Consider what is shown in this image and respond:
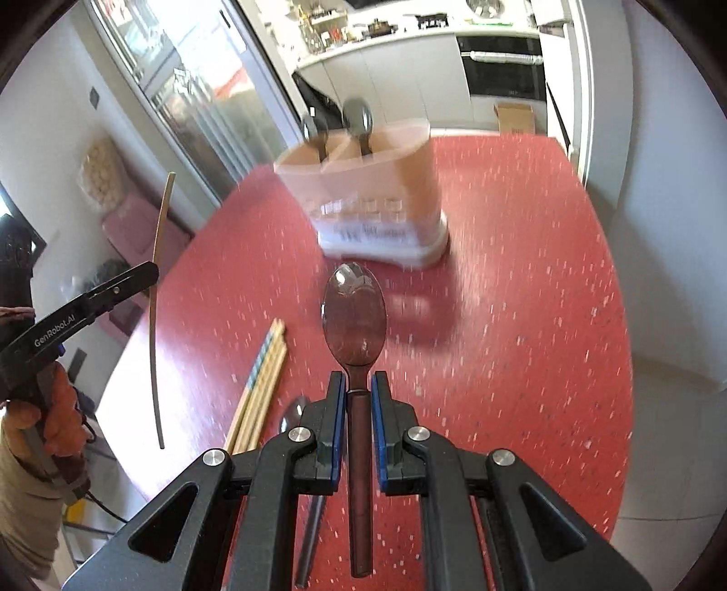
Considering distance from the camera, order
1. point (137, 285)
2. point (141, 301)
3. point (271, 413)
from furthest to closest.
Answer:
1. point (141, 301)
2. point (271, 413)
3. point (137, 285)

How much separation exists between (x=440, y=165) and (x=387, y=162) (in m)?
0.261

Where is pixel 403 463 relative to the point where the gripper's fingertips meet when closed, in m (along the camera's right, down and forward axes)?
(0.012, 0.006, -0.061)

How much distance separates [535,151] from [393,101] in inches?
69.84

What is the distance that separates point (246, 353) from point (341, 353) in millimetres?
220

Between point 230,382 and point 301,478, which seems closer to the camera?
point 301,478

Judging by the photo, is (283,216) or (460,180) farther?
(283,216)

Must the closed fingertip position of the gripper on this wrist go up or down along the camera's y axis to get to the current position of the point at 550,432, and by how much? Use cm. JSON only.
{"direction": "down", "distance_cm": 5.5}

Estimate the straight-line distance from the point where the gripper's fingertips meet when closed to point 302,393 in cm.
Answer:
13.8

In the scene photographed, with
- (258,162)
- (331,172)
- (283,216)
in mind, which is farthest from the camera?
(258,162)

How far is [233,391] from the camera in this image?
27.9 cm

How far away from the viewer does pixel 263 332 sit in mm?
311

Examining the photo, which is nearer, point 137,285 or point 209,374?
point 137,285

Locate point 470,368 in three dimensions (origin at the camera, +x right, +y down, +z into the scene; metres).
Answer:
(0.094, 0.047, 0.212)

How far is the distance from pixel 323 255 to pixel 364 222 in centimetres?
9.9

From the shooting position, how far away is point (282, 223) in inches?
17.21

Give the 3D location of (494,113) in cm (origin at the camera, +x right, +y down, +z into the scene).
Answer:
(90.3, -128.8, 132.0)

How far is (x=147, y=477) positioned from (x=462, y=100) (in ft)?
7.185

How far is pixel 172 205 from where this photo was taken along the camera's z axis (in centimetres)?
118.1

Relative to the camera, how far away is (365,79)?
151.6 cm

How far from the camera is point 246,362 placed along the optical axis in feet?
0.969

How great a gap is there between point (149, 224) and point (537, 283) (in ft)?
5.401

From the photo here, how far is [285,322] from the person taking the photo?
1.012 feet

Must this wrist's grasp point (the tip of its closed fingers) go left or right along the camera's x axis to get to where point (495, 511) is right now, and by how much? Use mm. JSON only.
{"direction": "right", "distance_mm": 34}

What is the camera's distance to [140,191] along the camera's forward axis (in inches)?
41.93

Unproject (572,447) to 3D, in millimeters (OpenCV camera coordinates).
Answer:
(162, 103, 143)

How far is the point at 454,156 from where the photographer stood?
1.305 ft
